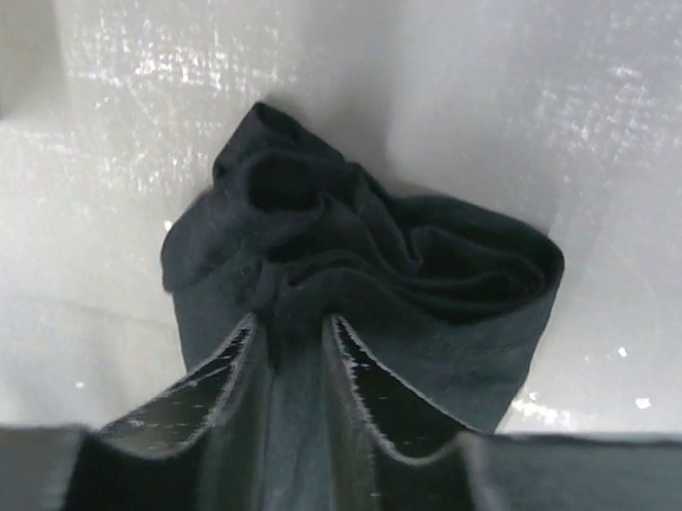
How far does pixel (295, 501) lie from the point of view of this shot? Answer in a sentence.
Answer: Pixel (295, 501) appears at a camera distance of 0.164 meters.
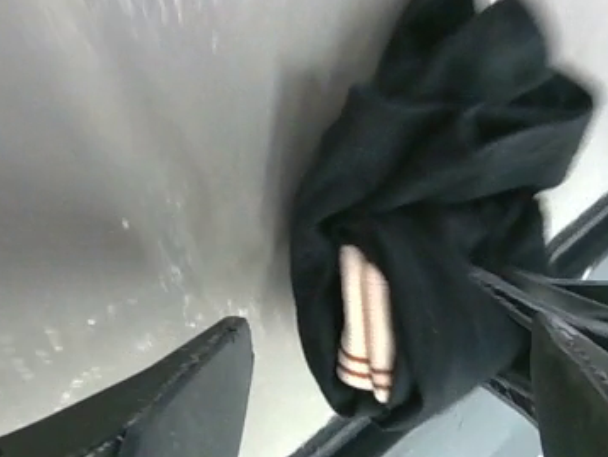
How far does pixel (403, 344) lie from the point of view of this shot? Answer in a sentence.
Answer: Pixel (403, 344) appears at a camera distance of 0.159 meters.
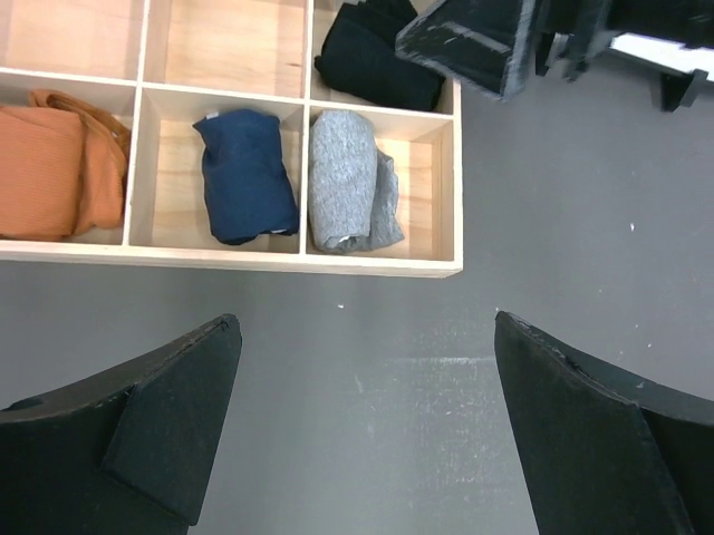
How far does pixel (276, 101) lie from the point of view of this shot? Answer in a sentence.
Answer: Pixel (276, 101) appears at a camera distance of 0.301 meters.
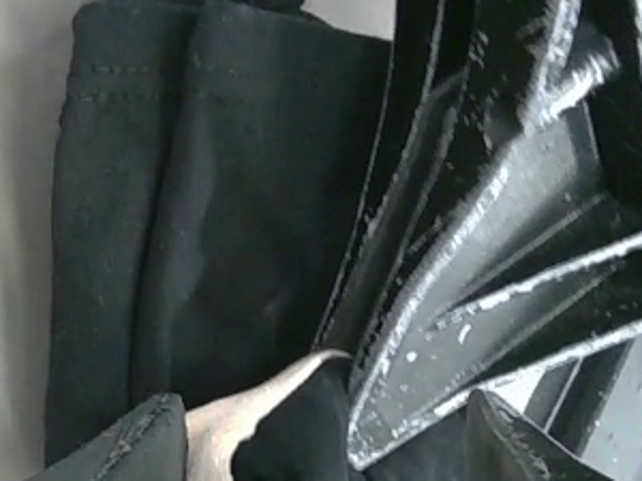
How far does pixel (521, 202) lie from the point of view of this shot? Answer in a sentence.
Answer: Pixel (521, 202) appears at a camera distance of 0.157 meters.
